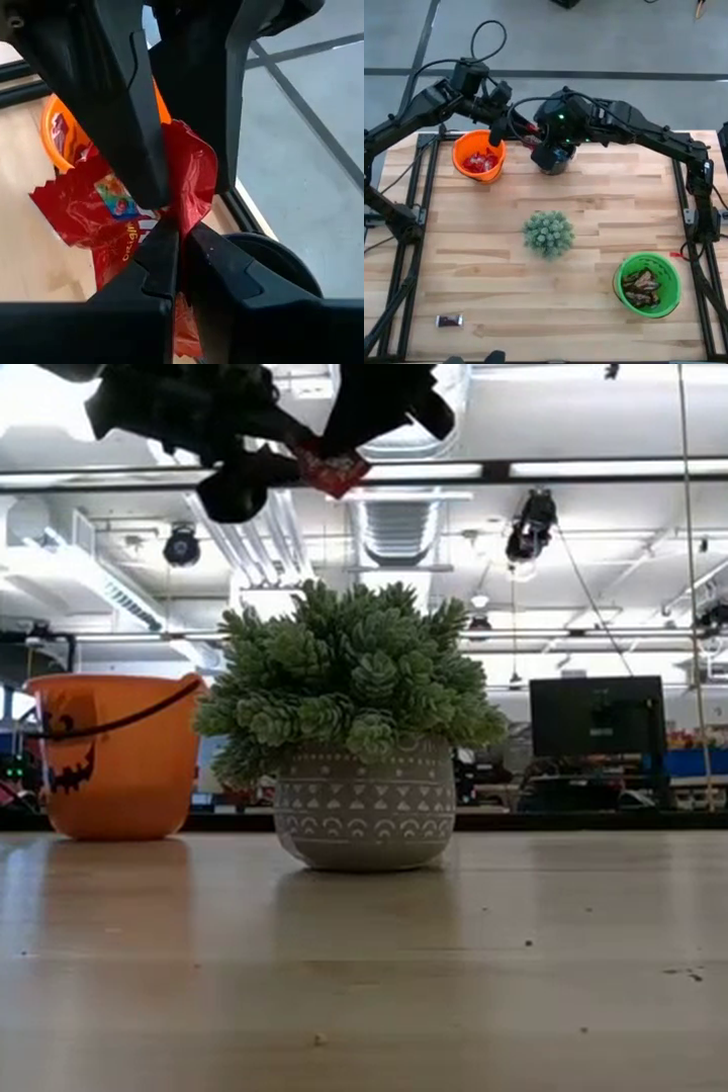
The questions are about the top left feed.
<question>How far away does the surface at x=223, y=199 sit from the point where this was shot? I need it in cm. Tell me briefly.</question>
<answer>49.0 centimetres.</answer>
<question>How far away does the surface at x=7, y=178 sit from the point where this was shot? I need it in cm. Tell me briefly.</question>
<answer>44.8 centimetres.</answer>
<question>How far away does the surface at x=307, y=30 sit from the point where this was shot? I need it in cm. Tell me briefly.</question>
<answer>215.2 centimetres.</answer>
<question>How far away does the surface at x=263, y=272 sit from the point where this was shot? I need it in cm. Tell me briefly.</question>
<answer>7.1 centimetres.</answer>
